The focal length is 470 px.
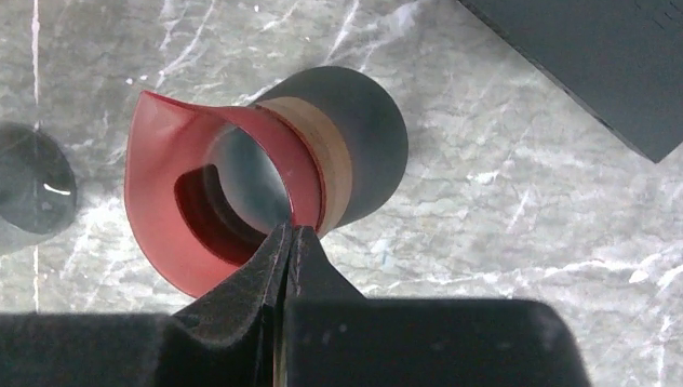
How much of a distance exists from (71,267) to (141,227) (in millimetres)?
227

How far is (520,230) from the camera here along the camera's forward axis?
290 mm

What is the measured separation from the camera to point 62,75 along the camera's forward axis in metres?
0.298

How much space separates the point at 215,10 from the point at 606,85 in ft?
0.706

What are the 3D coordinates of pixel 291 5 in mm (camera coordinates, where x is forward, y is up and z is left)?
(265, 108, 29)

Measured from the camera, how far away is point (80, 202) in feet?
1.077

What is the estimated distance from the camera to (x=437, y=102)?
272 mm

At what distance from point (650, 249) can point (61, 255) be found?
399mm

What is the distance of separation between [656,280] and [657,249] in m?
0.020

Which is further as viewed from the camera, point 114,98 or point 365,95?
point 114,98

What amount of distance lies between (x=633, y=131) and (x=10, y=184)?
35.7 centimetres

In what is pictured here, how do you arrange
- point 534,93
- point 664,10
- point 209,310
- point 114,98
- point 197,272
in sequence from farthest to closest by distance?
point 114,98, point 534,93, point 664,10, point 197,272, point 209,310

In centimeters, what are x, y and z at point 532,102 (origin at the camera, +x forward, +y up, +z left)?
(26.5, 5.1, -10.6)

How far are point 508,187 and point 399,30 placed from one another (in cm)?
11.2

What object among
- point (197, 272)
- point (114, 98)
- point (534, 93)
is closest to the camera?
point (197, 272)

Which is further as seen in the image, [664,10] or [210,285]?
[664,10]

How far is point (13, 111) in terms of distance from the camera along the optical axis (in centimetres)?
31.2

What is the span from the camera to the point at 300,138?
0.162 m

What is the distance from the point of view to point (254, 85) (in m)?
0.283

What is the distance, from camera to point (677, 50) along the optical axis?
0.737 ft

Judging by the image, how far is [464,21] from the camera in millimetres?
255

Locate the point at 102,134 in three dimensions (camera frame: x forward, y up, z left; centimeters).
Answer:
(30.8, 4.0, 16.3)

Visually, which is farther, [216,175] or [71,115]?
[71,115]
